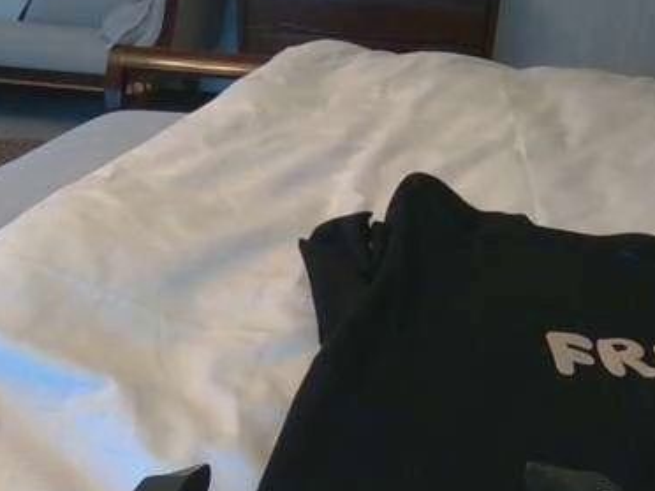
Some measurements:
how far away is the spot at pixel (557,377) from the spot at pixel (492,220)
(Unit: centimeters) No need to be exact.
=> 24 centimetres
From the camera, how far is the spot at pixel (492,220) (centimeters)? No need to be exact.
=> 66 centimetres
I wonder if the spot at pixel (284,39) is further away from the camera than the spot at pixel (131,421).
=> yes
The spot at pixel (361,342) is less than 20 centimetres from camera, true?
=> no
What depth does the camera see the spot at pixel (187,159) at (centimeters)? No need to be exact.
=> 78 centimetres
distance camera the spot at pixel (171,180)
(Unit: centimeters) No need to be exact.
=> 71 centimetres
